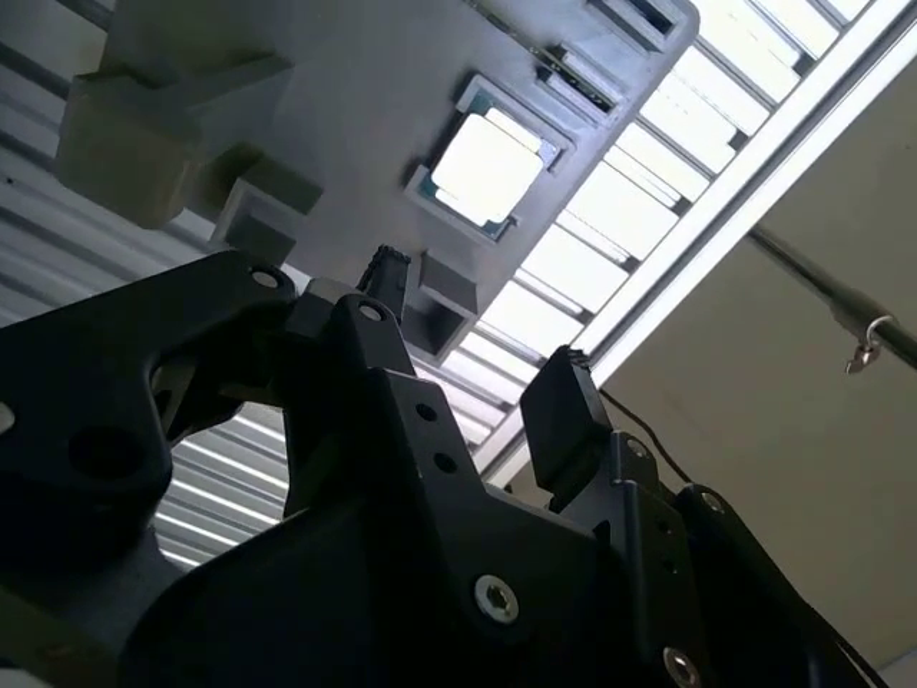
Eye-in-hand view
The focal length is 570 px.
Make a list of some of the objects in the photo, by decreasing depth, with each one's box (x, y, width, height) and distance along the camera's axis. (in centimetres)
- dark metal rod: [748, 226, 169, 144], 45.4 cm
- metal hook: [845, 314, 49, 62], 44.6 cm

